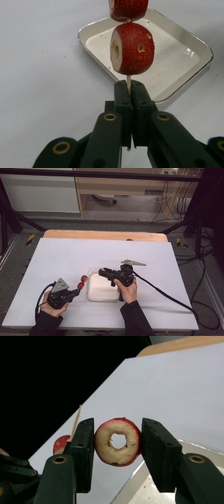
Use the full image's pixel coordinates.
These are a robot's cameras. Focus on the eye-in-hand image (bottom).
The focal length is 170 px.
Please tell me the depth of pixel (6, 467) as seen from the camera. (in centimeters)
21.1 cm
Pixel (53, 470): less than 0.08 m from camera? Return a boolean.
true
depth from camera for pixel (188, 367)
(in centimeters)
34.5 cm
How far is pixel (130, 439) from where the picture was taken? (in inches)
3.3 in
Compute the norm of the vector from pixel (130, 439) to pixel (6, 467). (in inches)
7.9 in
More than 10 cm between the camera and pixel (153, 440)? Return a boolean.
false
